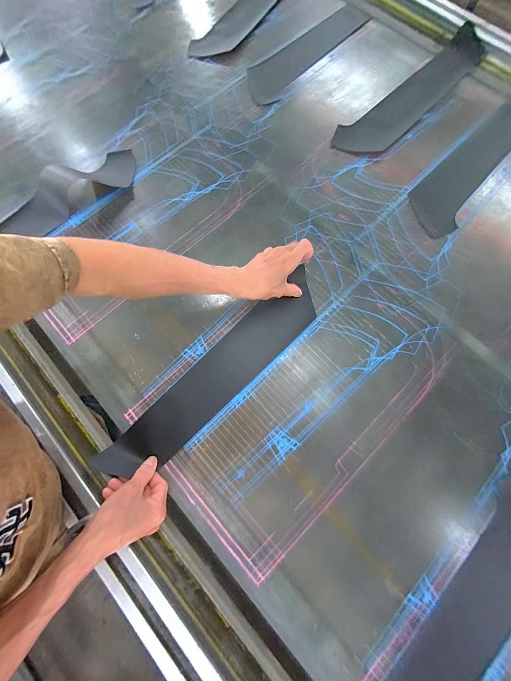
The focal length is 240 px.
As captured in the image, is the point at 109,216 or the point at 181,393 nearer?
the point at 181,393

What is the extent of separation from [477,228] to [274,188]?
411 millimetres

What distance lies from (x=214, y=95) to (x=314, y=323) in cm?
58.2

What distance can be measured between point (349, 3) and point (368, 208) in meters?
0.561

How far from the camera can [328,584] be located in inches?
13.79

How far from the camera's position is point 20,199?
541 mm

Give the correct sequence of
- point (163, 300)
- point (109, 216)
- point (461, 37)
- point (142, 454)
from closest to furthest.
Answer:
point (142, 454)
point (163, 300)
point (109, 216)
point (461, 37)

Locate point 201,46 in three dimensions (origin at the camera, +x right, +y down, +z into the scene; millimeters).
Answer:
(-136, -738, 606)

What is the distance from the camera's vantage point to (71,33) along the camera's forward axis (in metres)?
0.604

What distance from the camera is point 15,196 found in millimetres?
540

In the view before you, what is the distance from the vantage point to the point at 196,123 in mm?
545

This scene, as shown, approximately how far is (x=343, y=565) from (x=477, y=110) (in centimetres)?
93.7

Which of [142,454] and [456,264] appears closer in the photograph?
[142,454]

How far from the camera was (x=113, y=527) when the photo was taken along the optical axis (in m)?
0.294

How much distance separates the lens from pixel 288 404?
411 millimetres

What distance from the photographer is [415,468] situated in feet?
1.258

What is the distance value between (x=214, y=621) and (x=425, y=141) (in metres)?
0.953

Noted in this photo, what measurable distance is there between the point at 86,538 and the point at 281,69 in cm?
94.6

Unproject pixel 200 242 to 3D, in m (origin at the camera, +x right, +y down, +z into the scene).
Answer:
(-0.111, -0.196, 0.480)

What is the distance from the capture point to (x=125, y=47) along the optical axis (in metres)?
0.614

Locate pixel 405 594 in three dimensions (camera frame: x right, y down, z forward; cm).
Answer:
(21.5, 36.6, 34.6)

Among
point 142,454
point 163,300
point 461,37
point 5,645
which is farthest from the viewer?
point 461,37
